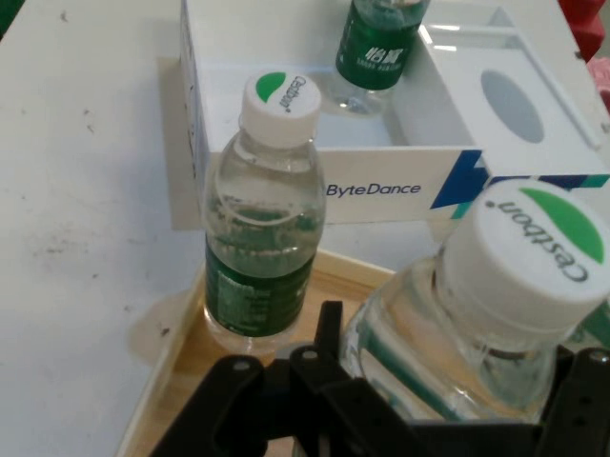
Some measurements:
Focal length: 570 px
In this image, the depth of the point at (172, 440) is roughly 10.6 centimeters.
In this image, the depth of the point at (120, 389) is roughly 34.1 centimeters.
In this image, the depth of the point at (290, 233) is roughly 26.8 centimeters.
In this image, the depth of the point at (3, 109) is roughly 45.9 centimeters.
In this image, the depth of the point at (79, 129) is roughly 46.0 centimeters.
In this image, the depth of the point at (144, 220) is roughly 41.8 centimeters.
